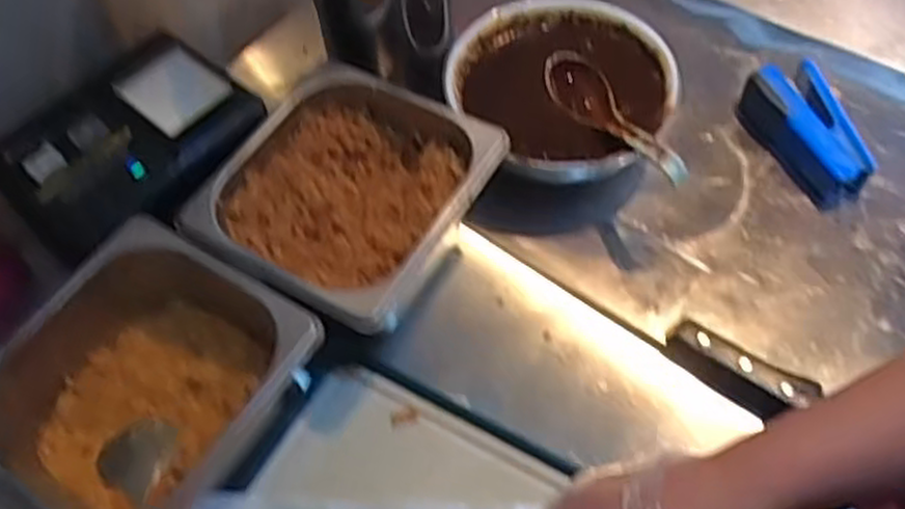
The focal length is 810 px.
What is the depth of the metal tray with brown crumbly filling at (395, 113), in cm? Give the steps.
Opposite edges: (252, 134), (453, 248)
Real size ≈ 16.3 cm
Apparent size = sqrt((453 - 252)^2 + (248 - 134)^2) = 231 px
Distance = focal length * real size / apparent size = 810 * 16.3 / 231 = 57.2 cm
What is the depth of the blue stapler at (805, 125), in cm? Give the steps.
Opposite edges: (761, 65), (846, 197)
Real size ≈ 12.5 cm
Apparent size = sqrt((846 - 761)^2 + (197 - 65)^2) = 157 px
Distance = focal length * real size / apparent size = 810 * 12.5 / 157 = 64.5 cm
